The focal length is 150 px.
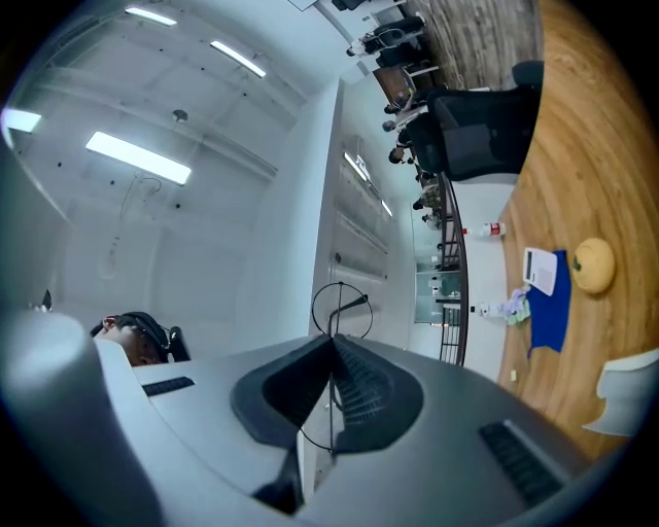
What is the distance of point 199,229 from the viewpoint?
178.6 centimetres

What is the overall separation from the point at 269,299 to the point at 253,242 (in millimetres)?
1068

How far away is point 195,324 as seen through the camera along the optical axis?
1.709 metres

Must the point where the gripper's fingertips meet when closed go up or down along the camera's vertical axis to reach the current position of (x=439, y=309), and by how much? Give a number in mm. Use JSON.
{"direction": "down", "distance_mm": 1647}

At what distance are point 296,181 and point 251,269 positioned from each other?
1451mm

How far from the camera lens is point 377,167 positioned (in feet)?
14.991

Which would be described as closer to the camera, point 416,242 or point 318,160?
point 318,160

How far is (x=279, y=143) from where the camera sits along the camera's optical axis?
2.613 metres

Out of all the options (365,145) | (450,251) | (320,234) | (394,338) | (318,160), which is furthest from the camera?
(394,338)

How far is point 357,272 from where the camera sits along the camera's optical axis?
14.835 feet

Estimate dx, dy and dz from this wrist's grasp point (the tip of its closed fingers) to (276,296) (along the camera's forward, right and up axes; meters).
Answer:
(1.605, -0.615, -0.374)

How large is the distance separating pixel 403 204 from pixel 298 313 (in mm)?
5812

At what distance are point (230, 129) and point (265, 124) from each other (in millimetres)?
790

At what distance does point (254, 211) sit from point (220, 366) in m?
2.825

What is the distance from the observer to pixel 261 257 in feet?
6.969

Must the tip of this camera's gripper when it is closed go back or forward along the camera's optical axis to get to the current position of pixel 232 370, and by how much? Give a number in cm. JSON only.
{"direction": "back", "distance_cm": 5.3}

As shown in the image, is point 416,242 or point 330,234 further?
point 416,242

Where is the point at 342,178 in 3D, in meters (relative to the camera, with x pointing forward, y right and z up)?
(4.014, 0.331, 2.263)

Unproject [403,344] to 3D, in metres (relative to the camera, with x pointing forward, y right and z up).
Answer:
(4.812, 2.571, -2.988)

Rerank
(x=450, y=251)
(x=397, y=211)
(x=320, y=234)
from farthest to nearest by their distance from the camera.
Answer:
(x=397, y=211), (x=450, y=251), (x=320, y=234)

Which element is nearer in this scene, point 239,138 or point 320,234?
point 320,234

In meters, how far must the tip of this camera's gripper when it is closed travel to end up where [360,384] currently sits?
0.047

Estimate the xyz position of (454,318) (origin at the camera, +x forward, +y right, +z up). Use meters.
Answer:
(4.135, 4.086, -1.931)

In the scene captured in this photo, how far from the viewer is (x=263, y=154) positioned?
2357 mm

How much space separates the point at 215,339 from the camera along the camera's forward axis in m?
1.894

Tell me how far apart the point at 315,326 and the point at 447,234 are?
3.040 meters

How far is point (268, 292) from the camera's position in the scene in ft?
6.031
